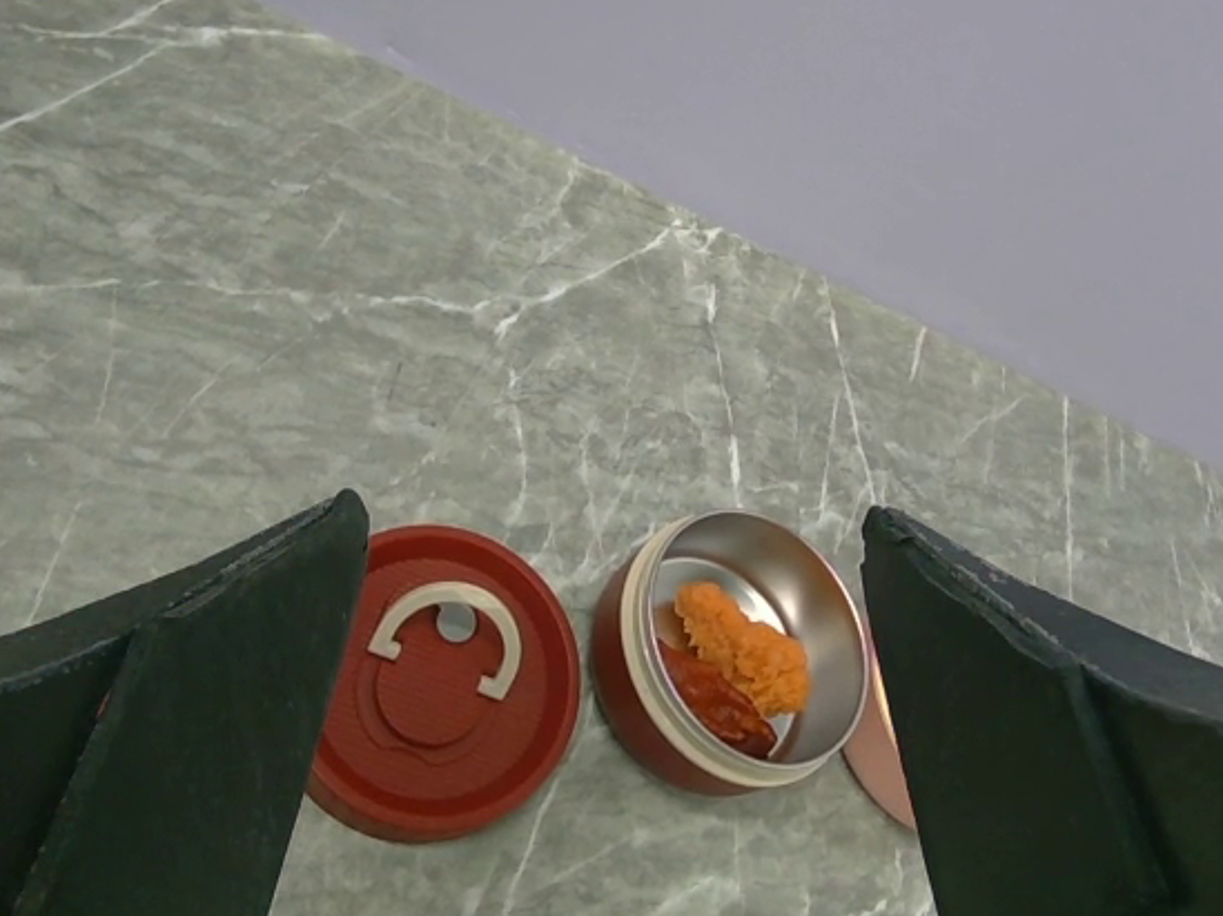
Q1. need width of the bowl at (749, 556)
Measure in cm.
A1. About 12 centimetres, judging by the image.

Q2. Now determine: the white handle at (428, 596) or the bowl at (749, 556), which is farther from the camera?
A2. The bowl is deeper.

